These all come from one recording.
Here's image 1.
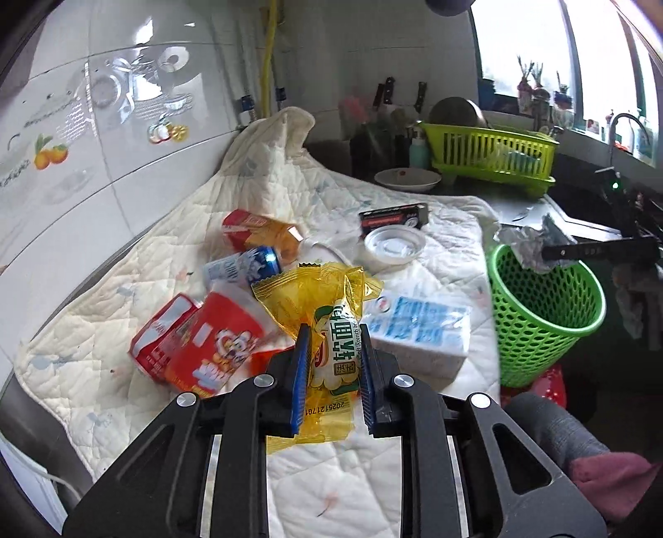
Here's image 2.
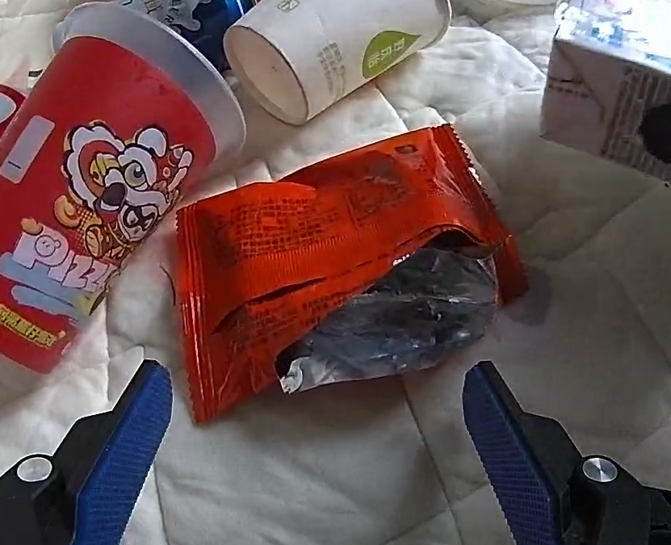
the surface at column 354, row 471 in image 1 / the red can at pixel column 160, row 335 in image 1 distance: 9.3 inches
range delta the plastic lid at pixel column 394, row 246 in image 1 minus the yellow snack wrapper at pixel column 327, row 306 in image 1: 10.6 inches
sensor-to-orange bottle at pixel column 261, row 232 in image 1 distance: 15.3 inches
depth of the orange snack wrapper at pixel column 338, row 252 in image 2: 5.7 inches
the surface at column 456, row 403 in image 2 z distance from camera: 5.2 inches
